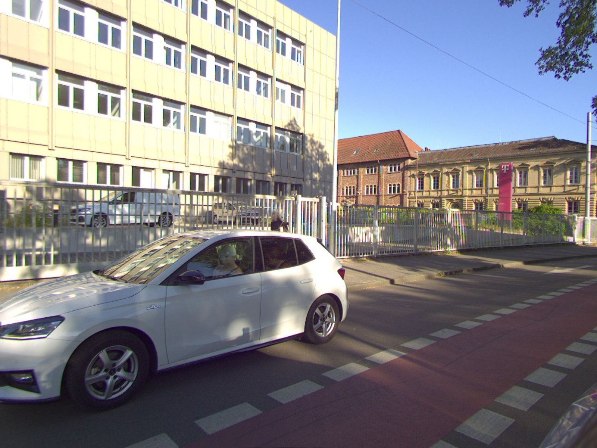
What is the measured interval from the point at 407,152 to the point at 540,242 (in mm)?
41664

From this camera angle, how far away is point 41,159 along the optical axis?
22216mm

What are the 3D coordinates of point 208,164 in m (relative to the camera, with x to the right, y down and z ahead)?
(-7.55, -4.82, 30.61)

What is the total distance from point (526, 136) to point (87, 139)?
56.2m

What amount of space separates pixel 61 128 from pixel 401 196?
5139cm

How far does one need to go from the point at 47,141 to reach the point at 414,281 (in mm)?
23061

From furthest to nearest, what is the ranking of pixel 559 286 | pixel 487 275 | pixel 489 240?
pixel 489 240, pixel 487 275, pixel 559 286

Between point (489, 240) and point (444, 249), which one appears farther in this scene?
point (489, 240)

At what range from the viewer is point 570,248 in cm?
2094

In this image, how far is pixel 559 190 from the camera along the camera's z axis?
47856 millimetres

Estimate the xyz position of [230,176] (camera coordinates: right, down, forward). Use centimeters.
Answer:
(-601, -403, 3255)

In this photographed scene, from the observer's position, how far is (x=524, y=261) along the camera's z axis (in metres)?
14.9

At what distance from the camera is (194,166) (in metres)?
29.7

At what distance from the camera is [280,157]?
36979 millimetres

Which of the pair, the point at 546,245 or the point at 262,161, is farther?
the point at 262,161

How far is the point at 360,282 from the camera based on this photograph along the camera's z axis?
29.4 ft

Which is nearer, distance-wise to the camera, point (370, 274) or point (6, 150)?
point (370, 274)

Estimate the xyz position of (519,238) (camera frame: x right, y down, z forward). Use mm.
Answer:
(12385, 791, 21227)

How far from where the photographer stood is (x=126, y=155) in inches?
1009

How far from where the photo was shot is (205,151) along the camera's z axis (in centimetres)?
3060

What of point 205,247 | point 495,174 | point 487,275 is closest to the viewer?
point 205,247

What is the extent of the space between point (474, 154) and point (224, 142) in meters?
40.0

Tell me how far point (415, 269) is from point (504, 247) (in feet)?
36.3
